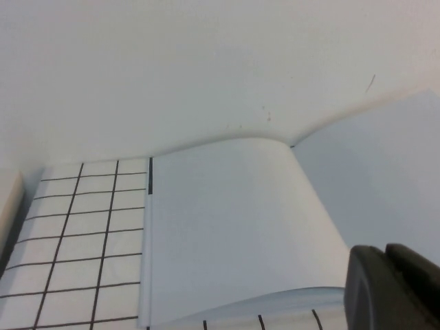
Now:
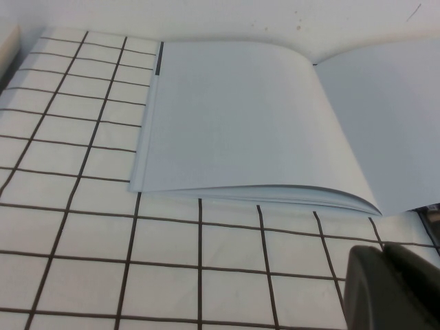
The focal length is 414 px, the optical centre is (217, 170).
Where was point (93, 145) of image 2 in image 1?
[101, 285]
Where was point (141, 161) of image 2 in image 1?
[146, 292]
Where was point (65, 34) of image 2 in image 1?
[63, 171]
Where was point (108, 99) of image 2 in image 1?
[109, 231]
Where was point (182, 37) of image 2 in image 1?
[167, 149]
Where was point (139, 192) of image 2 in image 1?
[148, 327]
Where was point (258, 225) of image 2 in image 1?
out of view
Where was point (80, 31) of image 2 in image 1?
[76, 165]
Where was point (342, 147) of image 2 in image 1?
[328, 234]
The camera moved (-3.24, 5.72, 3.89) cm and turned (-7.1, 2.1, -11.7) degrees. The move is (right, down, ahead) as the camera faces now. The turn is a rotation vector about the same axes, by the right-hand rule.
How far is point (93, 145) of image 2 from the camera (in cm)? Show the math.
In image 1: (101, 285)
Lens distortion: small
With the camera's turn undone = (101, 285) rotated by (7.1, -2.1, 11.7) degrees = (72, 206)
Disparity in y = 206 - 145 = 61 px
Pixels from centre = 206 - 170 = 36 px
Depth = (focal length * move down - pixels from centre * move ahead) / disparity = (414 * 5.72 - 36 * 3.89) / 61 = (2368.08 - 140.04) / 61 = 2228.04 / 61 = 36.5 cm
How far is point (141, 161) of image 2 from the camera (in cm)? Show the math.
In image 1: (146, 292)
Lens distortion: small
With the camera's turn undone = (146, 292) rotated by (7.1, -2.1, 11.7) degrees = (115, 221)
Disparity in y = 221 - 161 = 60 px
Pixels from centre = 221 - 170 = 51 px
Depth = (focal length * move down - pixels from centre * move ahead) / disparity = (414 * 5.72 - 51 * 3.89) / 60 = (2368.08 - 198.39) / 60 = 2169.69 / 60 = 36.2 cm
